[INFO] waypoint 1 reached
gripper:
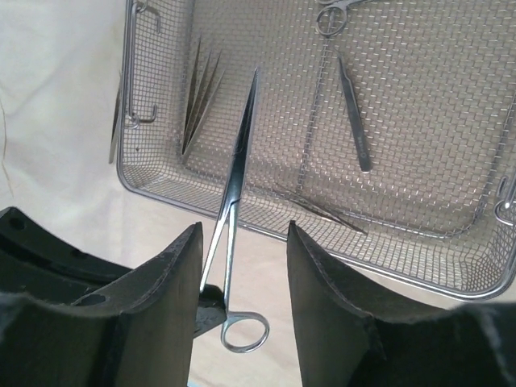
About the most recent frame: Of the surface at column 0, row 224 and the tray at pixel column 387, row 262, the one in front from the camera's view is the surface at column 0, row 224.
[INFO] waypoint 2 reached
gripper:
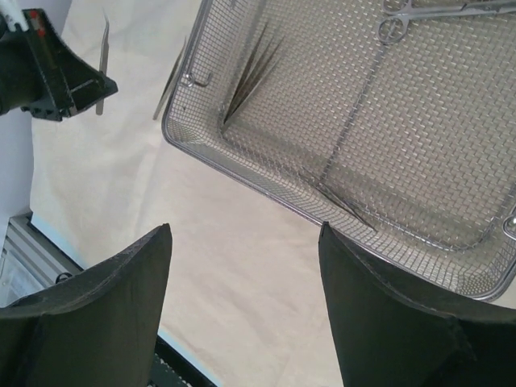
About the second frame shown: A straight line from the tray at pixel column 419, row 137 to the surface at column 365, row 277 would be 269 mm long.
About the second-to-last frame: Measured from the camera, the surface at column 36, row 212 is 534 mm away.
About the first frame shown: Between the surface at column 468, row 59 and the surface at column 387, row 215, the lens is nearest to the surface at column 468, row 59.
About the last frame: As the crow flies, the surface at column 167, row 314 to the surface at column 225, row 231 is 153 mm.
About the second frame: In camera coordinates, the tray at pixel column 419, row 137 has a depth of 322 mm.
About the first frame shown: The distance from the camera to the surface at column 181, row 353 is 92 mm.
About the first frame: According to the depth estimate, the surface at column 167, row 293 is 78 mm from the camera.
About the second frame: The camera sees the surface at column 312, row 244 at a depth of 371 mm.
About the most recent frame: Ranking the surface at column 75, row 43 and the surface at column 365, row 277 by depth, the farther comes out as the surface at column 75, row 43.
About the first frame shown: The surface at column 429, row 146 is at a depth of 292 mm.
